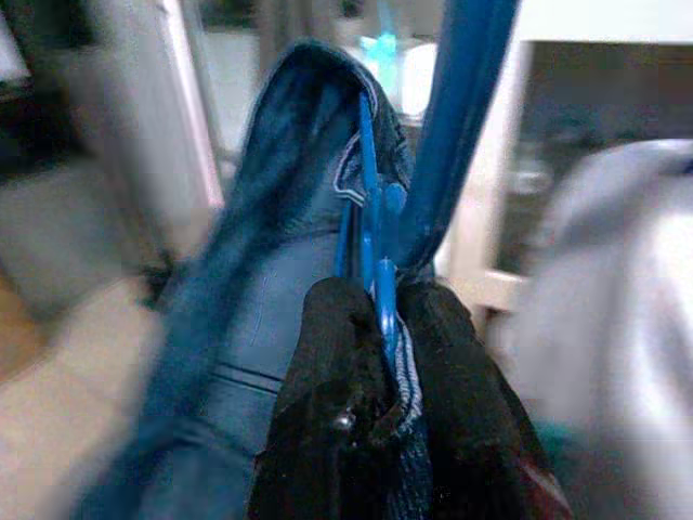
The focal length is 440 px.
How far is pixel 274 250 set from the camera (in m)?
0.186

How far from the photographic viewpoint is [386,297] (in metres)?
0.081

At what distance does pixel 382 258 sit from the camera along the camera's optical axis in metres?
0.089

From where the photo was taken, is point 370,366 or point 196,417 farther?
point 196,417

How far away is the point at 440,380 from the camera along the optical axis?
0.210 ft

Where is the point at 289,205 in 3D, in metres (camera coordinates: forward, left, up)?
(0.186, 0.024, 0.021)

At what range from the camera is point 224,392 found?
0.540 ft

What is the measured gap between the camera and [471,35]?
0.064 meters

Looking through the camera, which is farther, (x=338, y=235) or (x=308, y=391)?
(x=338, y=235)

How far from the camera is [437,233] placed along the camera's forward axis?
7.7 cm

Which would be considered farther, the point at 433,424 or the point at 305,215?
the point at 305,215

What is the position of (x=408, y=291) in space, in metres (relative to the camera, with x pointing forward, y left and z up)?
(0.084, -0.012, -0.007)

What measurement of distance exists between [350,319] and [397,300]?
0.049 ft

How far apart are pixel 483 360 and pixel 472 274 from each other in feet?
2.045

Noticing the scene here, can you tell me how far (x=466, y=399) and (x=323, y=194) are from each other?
136 millimetres

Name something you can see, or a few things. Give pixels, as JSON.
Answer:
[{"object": "blue hanger", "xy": [374, 234]}]

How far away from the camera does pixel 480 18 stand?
6.3cm
